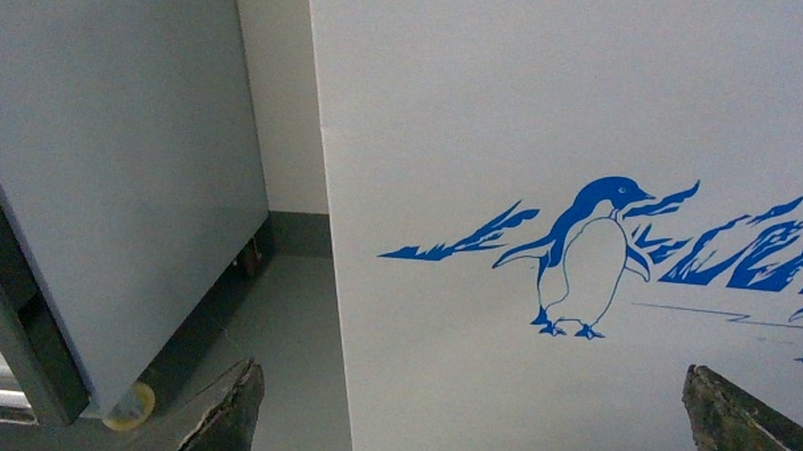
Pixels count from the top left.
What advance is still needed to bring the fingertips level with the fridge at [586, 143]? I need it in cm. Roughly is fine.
23 centimeters

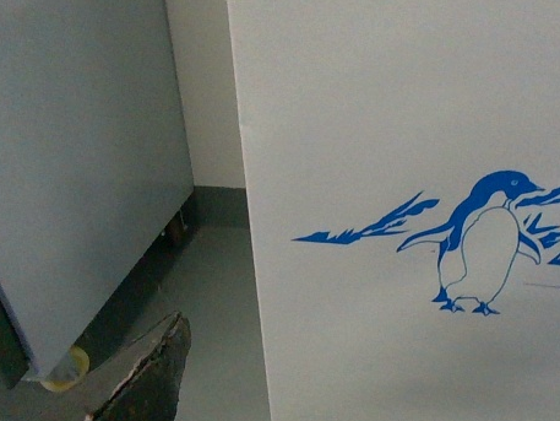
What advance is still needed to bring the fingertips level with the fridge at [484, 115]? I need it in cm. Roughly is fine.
24 centimeters

